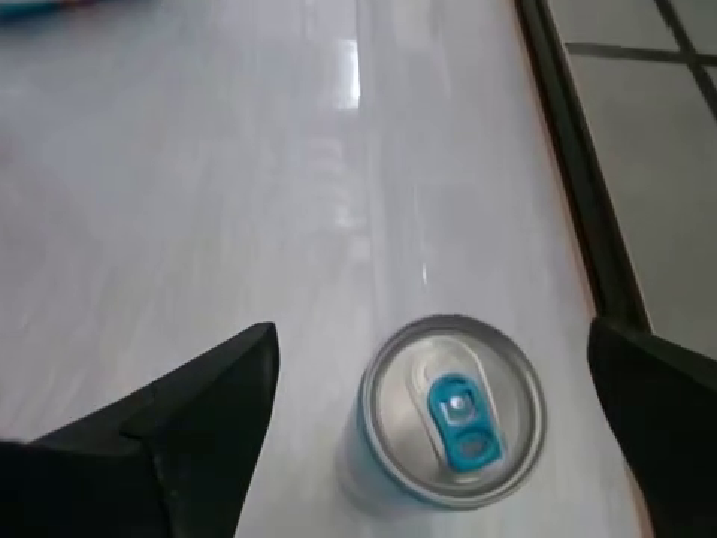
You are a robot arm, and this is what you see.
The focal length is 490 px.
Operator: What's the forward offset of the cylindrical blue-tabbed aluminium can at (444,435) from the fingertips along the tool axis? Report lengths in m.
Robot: 0.01 meters.
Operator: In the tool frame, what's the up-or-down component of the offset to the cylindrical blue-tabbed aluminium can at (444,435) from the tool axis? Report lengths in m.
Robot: Down by 0.03 meters.
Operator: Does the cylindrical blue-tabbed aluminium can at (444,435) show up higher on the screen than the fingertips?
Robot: No.
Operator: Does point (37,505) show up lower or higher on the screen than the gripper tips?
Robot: Lower.
